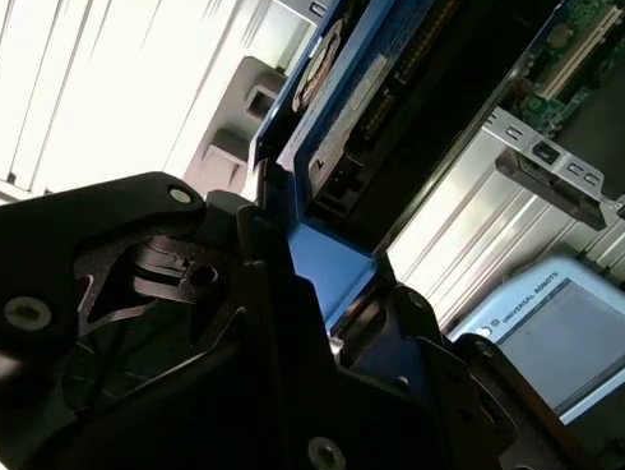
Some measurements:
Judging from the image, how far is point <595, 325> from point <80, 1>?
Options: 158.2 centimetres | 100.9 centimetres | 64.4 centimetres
64.4 centimetres
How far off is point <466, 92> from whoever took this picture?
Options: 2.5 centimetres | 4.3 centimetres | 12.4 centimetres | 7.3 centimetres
12.4 centimetres
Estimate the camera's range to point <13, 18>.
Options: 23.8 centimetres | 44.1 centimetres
44.1 centimetres
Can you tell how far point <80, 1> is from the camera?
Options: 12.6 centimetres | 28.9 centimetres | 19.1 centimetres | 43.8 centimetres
43.8 centimetres
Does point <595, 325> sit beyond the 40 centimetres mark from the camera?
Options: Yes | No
Yes
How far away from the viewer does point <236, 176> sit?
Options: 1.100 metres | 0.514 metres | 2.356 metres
0.514 metres
